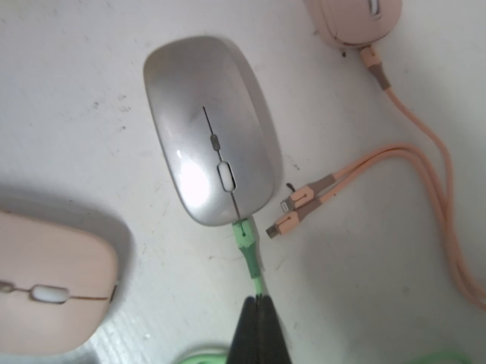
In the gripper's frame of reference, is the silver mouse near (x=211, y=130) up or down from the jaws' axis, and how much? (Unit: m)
up: 0.040
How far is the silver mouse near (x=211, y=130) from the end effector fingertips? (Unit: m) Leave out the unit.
0.089
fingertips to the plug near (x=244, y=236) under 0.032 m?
no
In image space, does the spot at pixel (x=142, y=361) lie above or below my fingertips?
below
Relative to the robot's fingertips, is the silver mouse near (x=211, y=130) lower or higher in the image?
higher
